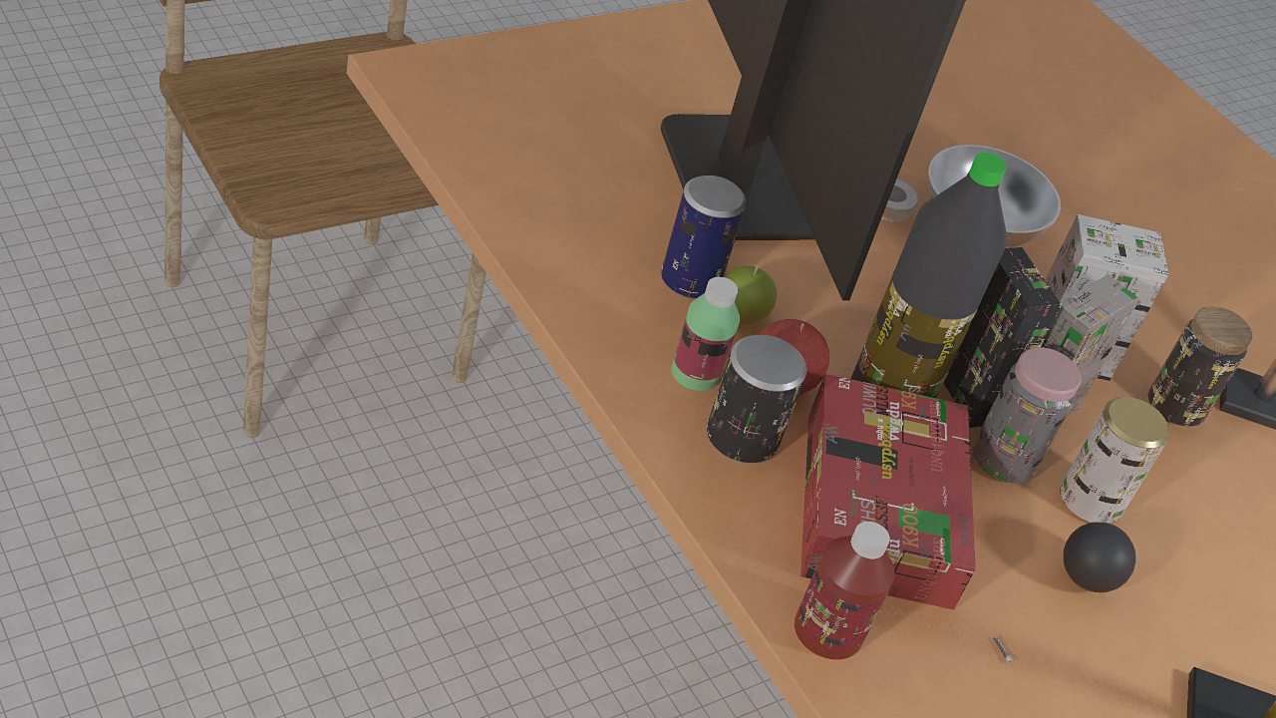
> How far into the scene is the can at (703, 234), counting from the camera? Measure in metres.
1.73 meters
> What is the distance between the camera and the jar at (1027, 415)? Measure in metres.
1.62 meters
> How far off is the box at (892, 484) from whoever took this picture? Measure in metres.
1.57 meters
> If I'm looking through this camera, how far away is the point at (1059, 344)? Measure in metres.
1.67 meters
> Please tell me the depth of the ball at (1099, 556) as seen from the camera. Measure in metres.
1.56 meters
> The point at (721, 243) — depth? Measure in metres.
1.74 meters
